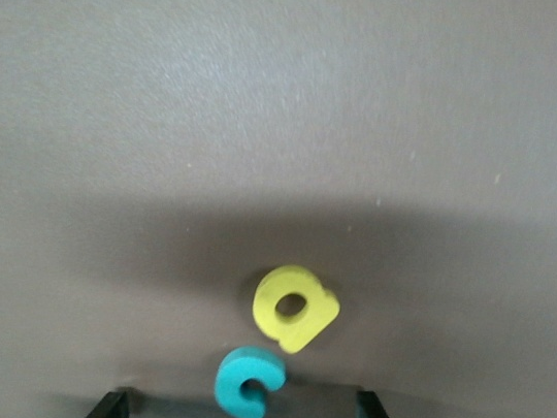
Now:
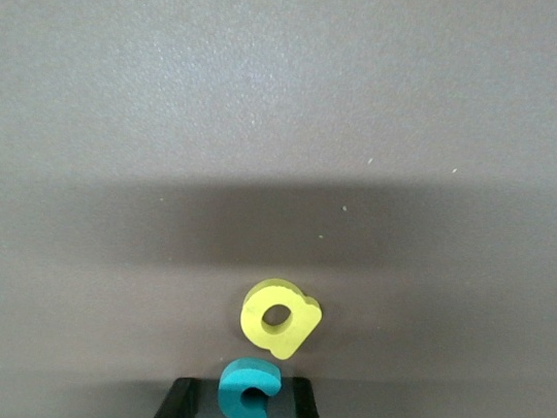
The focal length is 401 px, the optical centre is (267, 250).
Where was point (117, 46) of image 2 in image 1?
out of view
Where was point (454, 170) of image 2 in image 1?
[497, 177]
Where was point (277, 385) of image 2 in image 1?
[281, 380]
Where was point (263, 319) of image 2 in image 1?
[276, 307]
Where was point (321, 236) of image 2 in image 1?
[349, 228]
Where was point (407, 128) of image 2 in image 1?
[456, 126]
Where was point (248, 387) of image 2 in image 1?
[248, 378]
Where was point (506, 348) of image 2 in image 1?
[525, 373]
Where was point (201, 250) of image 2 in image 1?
[222, 225]
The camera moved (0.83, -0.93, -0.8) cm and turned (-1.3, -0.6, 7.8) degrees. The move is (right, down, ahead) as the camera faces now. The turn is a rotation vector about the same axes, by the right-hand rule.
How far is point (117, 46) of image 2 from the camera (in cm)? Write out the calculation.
Same point in image 1: out of view, so can't triangulate
Depth by eye ~ 12.4 cm
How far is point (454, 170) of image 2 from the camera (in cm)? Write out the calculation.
Same point in image 1: (497, 177)
Lens distortion: small
Without the rotation = (497, 177) rotated by (1.3, 0.6, -7.8) degrees = (491, 136)
Disparity in x = 491 - 454 = 37 px
Pixels from centre = 491 - 267 = 224 px
Depth = (focal length * move right - pixels from centre * move ahead) / disparity = (401 * 0.83 - 224 * (-0.8)) / 37 = (332.83 - (-179.2)) / 37 = 512.03 / 37 = 13.8 cm
